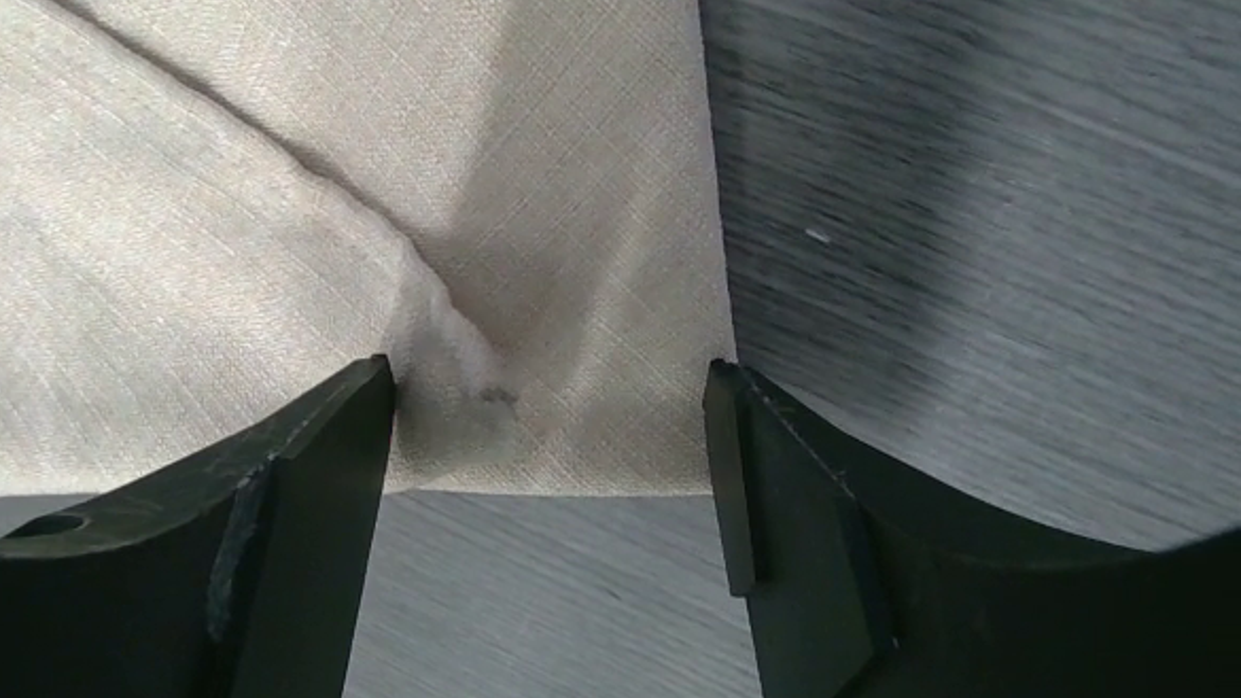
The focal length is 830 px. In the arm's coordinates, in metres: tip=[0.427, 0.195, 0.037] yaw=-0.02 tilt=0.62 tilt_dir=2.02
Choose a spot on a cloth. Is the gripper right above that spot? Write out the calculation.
Cloth: at (287, 79)
Going straight down, the gripper lands at: (550, 380)
Error right in the picture ≈ -0.057 m
Error up in the picture ≈ 0.050 m
Picture right, in the arm's axes = (cos(yaw), sin(yaw)) = (cos(-0.02), sin(-0.02)) = (1.000, -0.020)
Picture up, in the arm's axes = (-sin(yaw), cos(yaw)) = (0.020, 1.000)
Move = error right * picture right + error up * picture up = -0.057 * (1.000, -0.020) + 0.050 * (0.020, 1.000) = (-0.056, 0.051) m
New position = tip + move = (0.427, 0.195) + (-0.056, 0.051) = (0.371, 0.246) m
Length of the move = sqrt((-0.056)^2 + 0.051^2) = 0.076 m
Lined up (within 0.02 m)? 0.076 >= 0.02, so no
